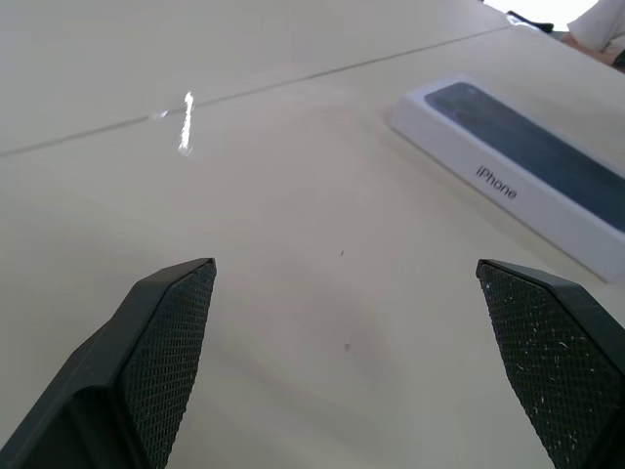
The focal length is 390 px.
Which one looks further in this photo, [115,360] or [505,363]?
[505,363]

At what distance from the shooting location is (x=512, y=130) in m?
0.262

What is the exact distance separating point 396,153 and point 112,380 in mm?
245

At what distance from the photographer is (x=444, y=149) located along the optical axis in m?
0.257

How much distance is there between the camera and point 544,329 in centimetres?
7.4

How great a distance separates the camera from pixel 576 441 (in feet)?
0.211

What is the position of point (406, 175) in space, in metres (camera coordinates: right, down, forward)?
(0.063, -0.041, 0.256)

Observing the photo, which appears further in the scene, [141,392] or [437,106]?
[437,106]

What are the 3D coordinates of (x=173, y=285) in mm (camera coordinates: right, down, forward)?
(-27, 10, 75)

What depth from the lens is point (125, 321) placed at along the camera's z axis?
0.064m

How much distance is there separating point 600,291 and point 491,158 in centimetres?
9.9

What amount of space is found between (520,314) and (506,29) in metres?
0.623

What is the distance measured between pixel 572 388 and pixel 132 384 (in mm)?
73

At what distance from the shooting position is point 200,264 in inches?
3.66

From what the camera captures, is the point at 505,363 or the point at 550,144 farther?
the point at 550,144

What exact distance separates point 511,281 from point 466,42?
474mm

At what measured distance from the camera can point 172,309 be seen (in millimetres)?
73

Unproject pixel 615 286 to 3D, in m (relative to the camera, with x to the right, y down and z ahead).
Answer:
(0.179, 0.030, 0.223)

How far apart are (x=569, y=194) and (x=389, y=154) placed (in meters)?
0.113

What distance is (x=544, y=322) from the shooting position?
74mm

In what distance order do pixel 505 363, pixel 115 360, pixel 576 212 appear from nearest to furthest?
pixel 115 360 → pixel 505 363 → pixel 576 212

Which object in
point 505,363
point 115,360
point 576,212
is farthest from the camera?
point 576,212

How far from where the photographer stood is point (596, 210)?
0.221m
